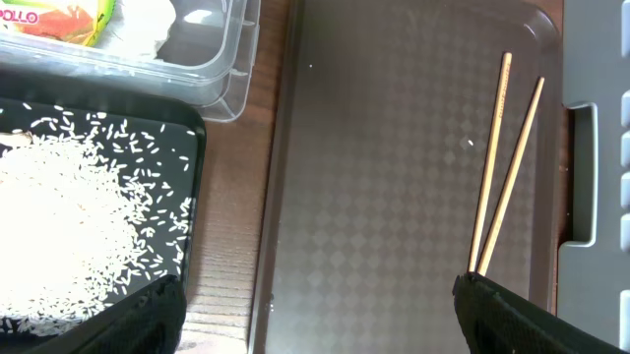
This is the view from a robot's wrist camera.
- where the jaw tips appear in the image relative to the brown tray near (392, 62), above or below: below
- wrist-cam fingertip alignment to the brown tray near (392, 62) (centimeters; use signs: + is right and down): [+7.3, -3.6]
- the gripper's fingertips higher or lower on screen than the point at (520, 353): higher
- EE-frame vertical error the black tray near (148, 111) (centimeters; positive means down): -0.9
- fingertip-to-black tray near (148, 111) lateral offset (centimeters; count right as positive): -13.2
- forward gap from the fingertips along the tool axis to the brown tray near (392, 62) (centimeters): 25.8
